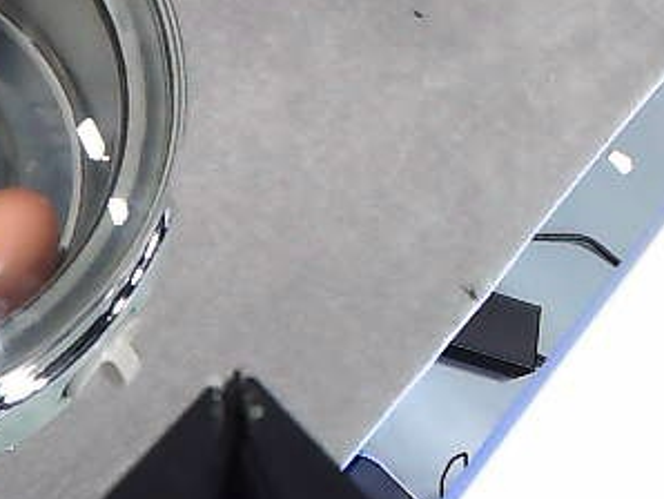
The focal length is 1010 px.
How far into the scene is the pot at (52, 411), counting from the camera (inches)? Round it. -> about 15 in
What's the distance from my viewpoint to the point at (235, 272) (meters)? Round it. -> about 0.49 m
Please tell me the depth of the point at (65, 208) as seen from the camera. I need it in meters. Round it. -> about 0.40 m
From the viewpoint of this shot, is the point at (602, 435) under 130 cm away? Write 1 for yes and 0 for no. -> 1
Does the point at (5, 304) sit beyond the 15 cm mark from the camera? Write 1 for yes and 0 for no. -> 1
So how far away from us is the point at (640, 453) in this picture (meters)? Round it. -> about 0.52 m
